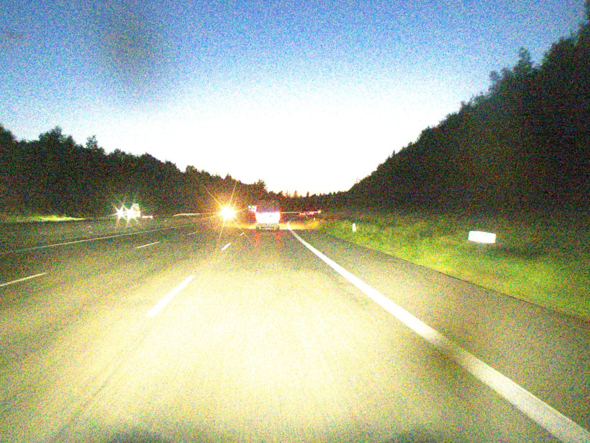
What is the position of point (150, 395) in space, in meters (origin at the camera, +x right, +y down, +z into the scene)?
(-1.23, 1.41, 5.78)

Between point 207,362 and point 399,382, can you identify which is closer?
point 399,382

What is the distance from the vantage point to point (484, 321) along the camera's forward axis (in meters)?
10.2

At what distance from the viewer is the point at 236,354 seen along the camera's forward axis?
295 inches

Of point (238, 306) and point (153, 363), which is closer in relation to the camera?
point (153, 363)

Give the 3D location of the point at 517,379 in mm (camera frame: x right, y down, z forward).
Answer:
(2129, 1438, 6574)

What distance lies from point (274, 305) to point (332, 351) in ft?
12.8

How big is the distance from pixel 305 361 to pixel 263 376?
0.92 meters

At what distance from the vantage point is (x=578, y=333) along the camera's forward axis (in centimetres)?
926

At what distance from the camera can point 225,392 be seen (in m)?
5.89

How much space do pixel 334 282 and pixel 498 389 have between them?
31.1ft

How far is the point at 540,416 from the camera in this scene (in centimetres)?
537

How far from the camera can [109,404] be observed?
5.47 meters

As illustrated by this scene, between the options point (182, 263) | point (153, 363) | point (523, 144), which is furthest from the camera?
point (523, 144)

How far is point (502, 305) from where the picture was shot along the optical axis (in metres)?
12.1

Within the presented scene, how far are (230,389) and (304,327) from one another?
3.50m

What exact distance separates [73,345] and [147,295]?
15.8 ft

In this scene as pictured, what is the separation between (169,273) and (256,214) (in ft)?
125

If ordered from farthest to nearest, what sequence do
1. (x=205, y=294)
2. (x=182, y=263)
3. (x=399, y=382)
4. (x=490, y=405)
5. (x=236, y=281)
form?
(x=182, y=263) → (x=236, y=281) → (x=205, y=294) → (x=399, y=382) → (x=490, y=405)

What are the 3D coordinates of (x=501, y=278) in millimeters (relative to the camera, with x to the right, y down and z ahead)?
(4572, 1197, 15198)

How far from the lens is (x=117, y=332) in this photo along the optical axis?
28.4 feet

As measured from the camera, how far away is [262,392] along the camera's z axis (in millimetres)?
5984

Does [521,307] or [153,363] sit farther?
[521,307]
